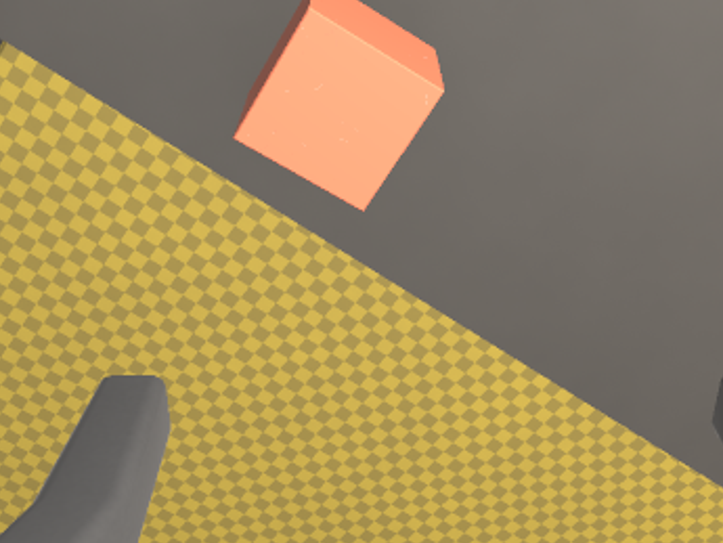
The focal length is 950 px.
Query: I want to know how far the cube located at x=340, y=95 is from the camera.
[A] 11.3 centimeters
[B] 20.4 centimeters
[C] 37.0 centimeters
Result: C
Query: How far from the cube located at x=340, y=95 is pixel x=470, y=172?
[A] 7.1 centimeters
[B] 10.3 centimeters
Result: B
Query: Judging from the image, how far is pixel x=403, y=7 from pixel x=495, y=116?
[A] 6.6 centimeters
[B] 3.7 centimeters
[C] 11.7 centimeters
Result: A
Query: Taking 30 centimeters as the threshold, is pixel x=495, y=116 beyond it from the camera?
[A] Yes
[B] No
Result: A
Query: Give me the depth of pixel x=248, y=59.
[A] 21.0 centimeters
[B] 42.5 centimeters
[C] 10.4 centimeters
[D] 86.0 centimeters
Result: B
